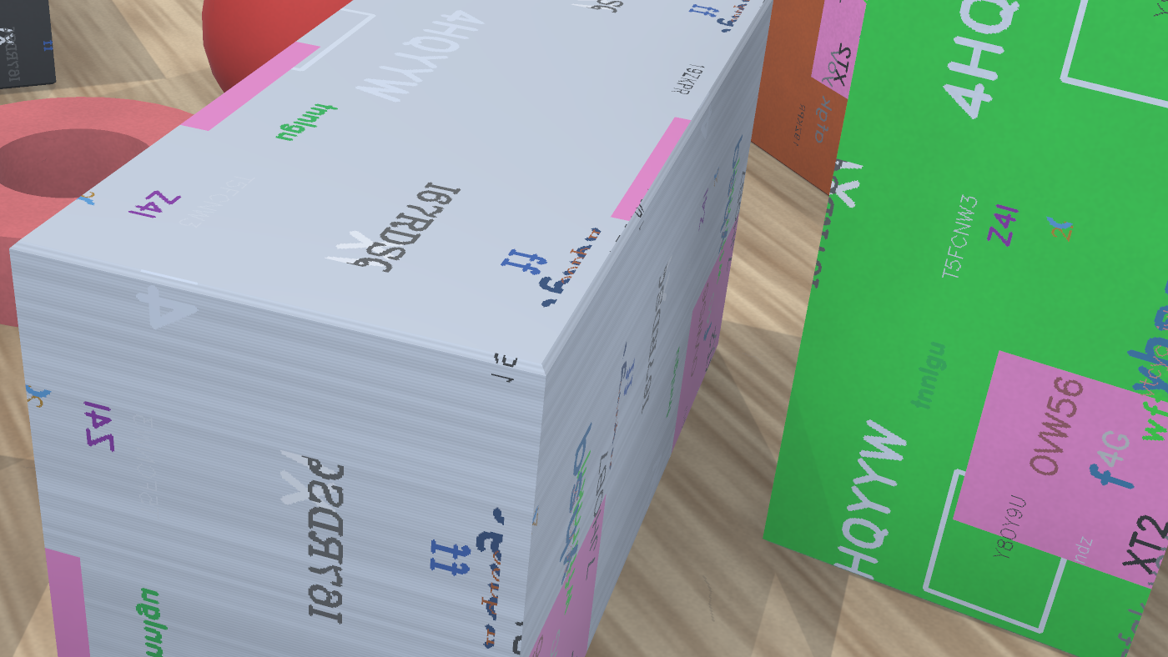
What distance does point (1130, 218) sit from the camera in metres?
0.20

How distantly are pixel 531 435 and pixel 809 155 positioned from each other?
0.22 meters

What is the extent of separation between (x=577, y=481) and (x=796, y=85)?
8.06 inches

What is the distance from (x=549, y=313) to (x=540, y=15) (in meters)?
0.09

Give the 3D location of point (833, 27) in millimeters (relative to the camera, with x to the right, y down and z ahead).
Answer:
(57, -70, 349)

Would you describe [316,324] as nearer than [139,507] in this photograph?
Yes

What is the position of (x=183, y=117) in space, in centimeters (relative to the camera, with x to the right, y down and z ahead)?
(-8.6, -4.5, 32.3)

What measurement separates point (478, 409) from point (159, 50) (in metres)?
0.28

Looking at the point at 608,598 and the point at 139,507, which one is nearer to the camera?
the point at 139,507

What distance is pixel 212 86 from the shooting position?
38.6 cm

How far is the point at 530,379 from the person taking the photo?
6.03 inches

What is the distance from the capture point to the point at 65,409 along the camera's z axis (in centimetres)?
17.4

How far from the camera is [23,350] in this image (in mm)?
171

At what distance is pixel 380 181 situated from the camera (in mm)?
185

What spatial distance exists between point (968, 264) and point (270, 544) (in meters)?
0.10

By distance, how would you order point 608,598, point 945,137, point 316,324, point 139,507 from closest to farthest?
point 316,324
point 139,507
point 945,137
point 608,598

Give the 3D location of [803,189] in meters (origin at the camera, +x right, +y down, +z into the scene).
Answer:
(0.053, -0.034, 0.366)

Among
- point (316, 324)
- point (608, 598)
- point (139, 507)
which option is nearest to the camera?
point (316, 324)

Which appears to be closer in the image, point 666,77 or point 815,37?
point 666,77

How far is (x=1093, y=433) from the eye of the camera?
0.698ft

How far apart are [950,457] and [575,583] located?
6.3 centimetres

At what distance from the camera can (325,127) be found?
0.646ft

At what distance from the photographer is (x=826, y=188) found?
36.3 cm
